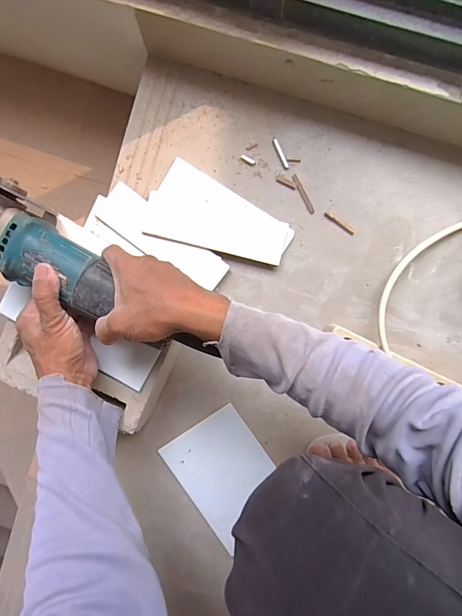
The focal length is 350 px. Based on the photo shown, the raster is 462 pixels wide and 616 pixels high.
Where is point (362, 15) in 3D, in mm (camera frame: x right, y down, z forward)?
(134, -300, 373)

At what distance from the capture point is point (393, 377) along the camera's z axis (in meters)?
0.267

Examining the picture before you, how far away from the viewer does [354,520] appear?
6.43 inches

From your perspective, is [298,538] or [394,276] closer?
[298,538]

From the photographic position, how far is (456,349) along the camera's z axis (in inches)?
19.18

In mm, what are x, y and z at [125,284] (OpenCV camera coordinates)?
(-96, -21, 316)

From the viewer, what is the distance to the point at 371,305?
0.492 meters

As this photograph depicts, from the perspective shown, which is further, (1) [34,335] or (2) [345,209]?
(2) [345,209]

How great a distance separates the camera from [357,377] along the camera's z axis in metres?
0.275

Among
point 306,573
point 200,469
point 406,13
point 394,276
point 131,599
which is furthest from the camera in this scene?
point 200,469

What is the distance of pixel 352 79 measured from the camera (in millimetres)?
420

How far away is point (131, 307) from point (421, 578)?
0.260 m

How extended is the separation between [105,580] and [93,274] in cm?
26.2

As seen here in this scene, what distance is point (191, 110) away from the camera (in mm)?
500

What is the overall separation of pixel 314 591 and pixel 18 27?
808 mm

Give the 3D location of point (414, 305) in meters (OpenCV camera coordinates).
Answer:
(0.256, -0.003, 0.490)

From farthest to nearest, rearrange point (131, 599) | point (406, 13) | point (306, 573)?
1. point (406, 13)
2. point (131, 599)
3. point (306, 573)

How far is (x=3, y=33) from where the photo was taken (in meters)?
0.588

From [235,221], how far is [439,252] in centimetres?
28.2

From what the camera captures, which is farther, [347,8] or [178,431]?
[178,431]

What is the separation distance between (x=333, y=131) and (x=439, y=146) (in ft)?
0.451

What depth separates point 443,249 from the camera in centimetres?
48.1

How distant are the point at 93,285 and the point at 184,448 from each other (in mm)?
301
